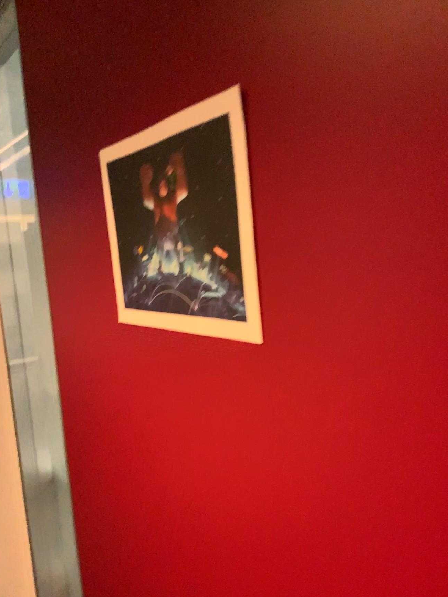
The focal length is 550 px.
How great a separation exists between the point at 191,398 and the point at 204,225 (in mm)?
245

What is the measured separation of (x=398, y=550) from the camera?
19.4 inches

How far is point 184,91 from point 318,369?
38 centimetres

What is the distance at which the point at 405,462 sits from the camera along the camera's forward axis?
1.54 ft

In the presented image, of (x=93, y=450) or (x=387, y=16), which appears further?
(x=93, y=450)

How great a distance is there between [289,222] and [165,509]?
546 mm

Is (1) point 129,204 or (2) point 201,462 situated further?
(1) point 129,204

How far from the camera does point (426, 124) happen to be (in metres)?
0.41

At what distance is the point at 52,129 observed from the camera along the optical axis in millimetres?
1086

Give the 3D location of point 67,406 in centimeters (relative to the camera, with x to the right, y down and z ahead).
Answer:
(-34, 23, 120)

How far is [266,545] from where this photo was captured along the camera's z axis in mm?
658

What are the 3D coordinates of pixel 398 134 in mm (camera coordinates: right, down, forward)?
(139, -131, 436)

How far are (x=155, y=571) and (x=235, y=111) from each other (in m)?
0.76

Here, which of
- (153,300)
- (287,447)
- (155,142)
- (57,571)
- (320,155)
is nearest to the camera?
(320,155)

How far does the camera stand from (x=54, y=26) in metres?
1.00

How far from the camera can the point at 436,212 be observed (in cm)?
41

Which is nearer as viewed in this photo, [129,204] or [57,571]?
[129,204]

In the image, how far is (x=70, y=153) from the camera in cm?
102

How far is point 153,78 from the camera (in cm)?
74

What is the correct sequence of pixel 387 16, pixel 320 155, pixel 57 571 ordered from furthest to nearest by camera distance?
pixel 57 571 → pixel 320 155 → pixel 387 16

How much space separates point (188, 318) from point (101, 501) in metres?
0.57

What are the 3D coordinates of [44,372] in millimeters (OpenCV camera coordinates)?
(-535, 221, 1645)

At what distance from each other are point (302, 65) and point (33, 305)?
1.29 m
